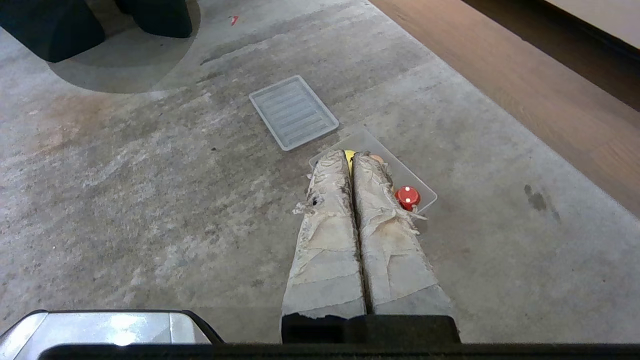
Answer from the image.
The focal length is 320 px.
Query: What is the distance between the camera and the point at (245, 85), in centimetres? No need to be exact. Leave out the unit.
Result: 105
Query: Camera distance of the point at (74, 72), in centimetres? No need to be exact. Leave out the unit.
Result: 116
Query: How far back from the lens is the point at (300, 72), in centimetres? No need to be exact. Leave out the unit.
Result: 107
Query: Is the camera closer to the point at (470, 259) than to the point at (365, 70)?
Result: yes
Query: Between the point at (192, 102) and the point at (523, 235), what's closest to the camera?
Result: point at (523, 235)
